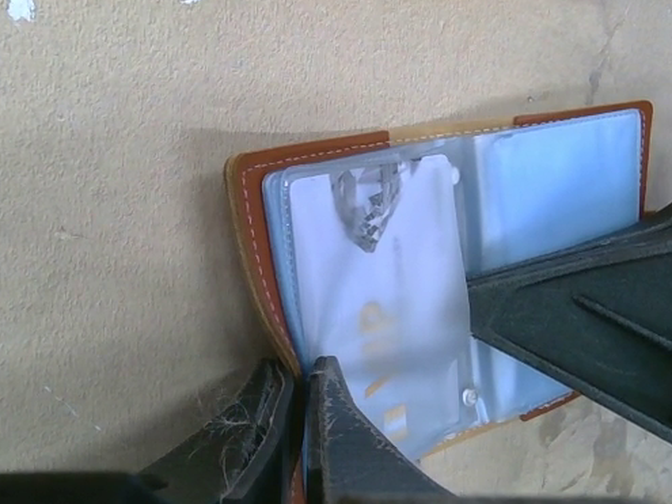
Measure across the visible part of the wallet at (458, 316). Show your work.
Actual span ≈ 9.6 cm
Edges: (435, 124), (473, 434)
Apparent span = √((473 - 435)² + (434 - 124)²) = 312 px
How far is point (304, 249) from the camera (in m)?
0.139
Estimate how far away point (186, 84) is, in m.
0.134
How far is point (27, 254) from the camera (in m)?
0.121
